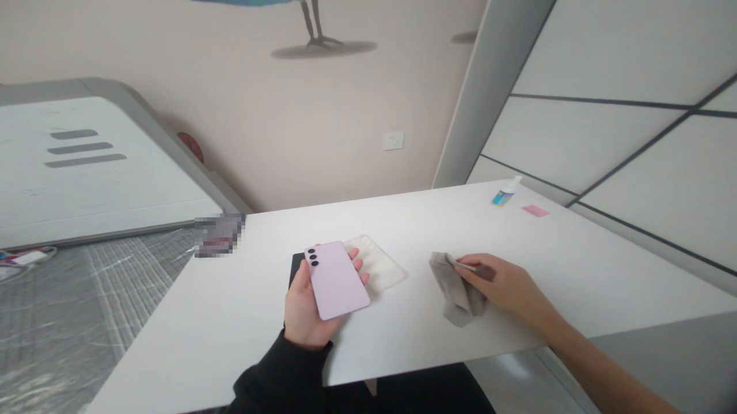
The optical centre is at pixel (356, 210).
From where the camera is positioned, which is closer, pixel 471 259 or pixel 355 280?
pixel 355 280

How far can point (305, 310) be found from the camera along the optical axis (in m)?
0.228

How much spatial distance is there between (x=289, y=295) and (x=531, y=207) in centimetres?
58.4

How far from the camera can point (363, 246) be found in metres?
0.393

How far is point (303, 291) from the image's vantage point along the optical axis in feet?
0.802

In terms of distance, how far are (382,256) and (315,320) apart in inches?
7.35

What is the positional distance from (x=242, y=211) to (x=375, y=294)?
2.567 feet

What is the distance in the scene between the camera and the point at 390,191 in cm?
107.5

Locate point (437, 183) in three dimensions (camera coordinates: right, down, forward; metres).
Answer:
(0.436, -0.193, 0.989)

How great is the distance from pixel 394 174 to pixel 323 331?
955 millimetres

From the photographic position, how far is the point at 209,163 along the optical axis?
2.360 feet

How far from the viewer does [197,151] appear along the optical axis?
2.243ft

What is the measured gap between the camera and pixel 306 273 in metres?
0.266

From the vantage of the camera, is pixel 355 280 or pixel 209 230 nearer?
pixel 355 280

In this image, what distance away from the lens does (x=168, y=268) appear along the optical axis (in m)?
0.606

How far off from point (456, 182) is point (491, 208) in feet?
1.574

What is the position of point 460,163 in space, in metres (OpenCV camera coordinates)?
(0.465, -0.278, 0.819)

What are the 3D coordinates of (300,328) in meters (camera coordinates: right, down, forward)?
(-0.066, 0.187, 0.216)

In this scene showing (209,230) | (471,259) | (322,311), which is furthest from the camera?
(209,230)

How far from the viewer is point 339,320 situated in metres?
0.248

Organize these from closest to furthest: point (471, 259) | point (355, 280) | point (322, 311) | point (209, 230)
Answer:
point (322, 311) < point (355, 280) < point (471, 259) < point (209, 230)

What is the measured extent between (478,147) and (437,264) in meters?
0.680
